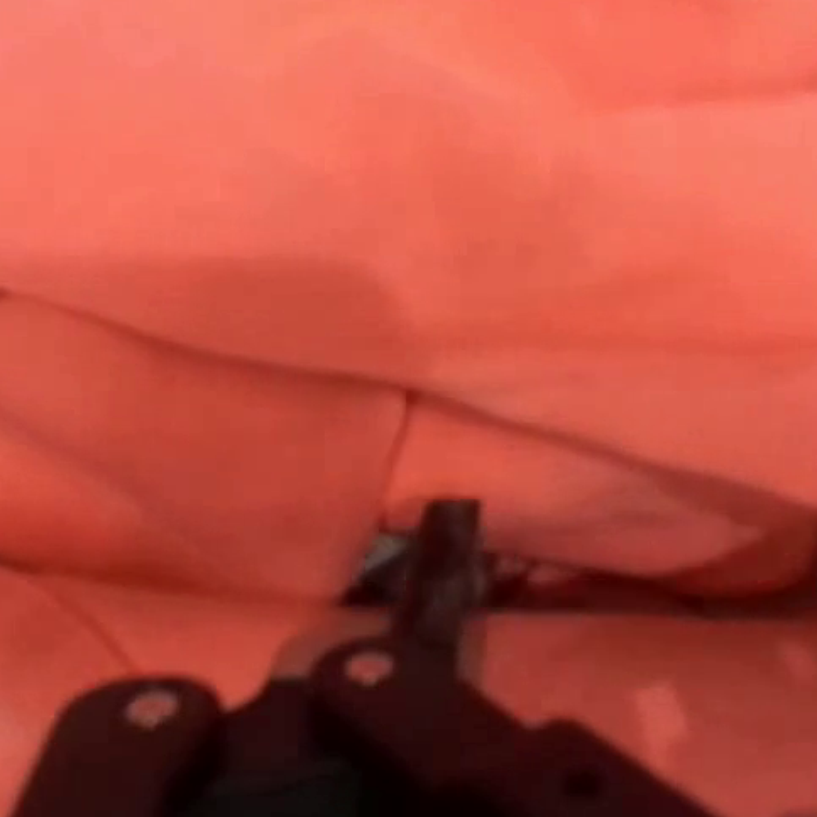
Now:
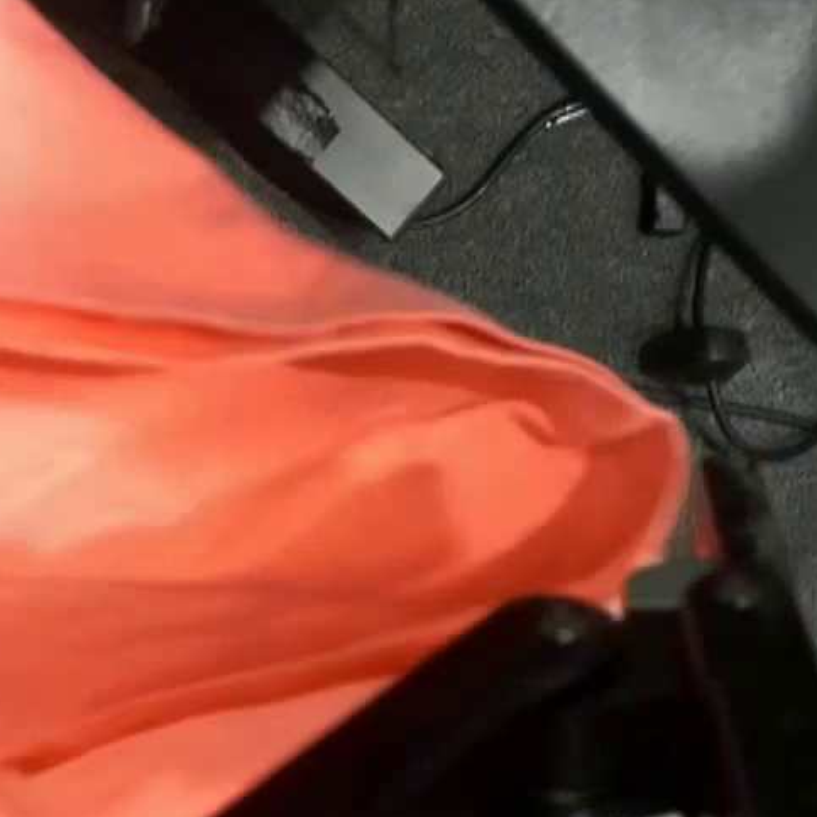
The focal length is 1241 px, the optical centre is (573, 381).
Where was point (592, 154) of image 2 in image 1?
out of view
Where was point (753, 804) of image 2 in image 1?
on the gripper
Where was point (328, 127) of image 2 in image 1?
out of view
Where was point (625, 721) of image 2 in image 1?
on the gripper
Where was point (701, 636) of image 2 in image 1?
on the gripper
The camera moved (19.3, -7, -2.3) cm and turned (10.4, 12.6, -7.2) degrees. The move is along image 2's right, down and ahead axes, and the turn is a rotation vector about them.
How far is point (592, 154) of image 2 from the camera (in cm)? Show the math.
Same point in image 1: out of view, so can't triangulate
Estimated depth ≈ 110.5 cm
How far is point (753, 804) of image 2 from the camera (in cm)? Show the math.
Same point in image 1: it moves with the camera, so can't triangulate
Estimated depth ≈ 8.9 cm
